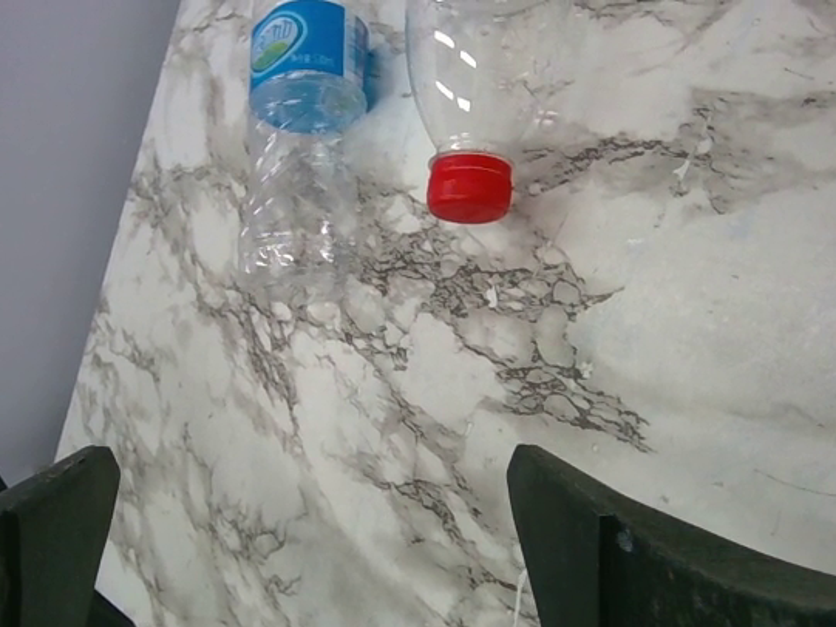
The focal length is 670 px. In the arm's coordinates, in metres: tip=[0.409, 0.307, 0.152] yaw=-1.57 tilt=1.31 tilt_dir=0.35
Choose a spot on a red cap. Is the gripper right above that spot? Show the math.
Red cap: pixel (467, 173)
Where the gripper would land: (620, 489)
Offset right in the picture ~ -0.019 m
Offset up in the picture ~ 0.114 m
Picture right, in the arm's axes = (cos(yaw), sin(yaw)) = (cos(-1.57), sin(-1.57)) = (0.001, -1.000)
Picture up, in the arm's axes = (-sin(yaw), cos(yaw)) = (1.000, 0.001)
Move = offset right * picture right + offset up * picture up = -0.019 * (0.001, -1.000) + 0.114 * (1.000, 0.001) = (0.114, 0.019) m
New position = tip + move = (0.409, 0.307) + (0.114, 0.019) = (0.523, 0.326) m
Distance to move = sqrt(0.114**2 + 0.019**2) = 0.116 m
Lined up (within 0.02 m)? 0.116 >= 0.02, so no
